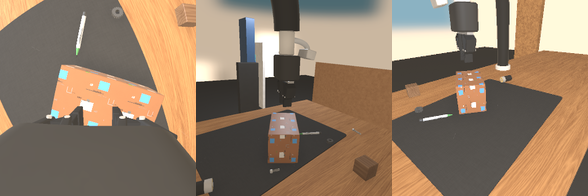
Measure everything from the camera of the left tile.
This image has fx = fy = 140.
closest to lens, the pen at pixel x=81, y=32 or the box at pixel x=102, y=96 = The box.
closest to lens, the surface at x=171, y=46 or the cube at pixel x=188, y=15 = The cube at pixel x=188, y=15.
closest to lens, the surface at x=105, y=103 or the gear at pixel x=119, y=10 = The surface at x=105, y=103.
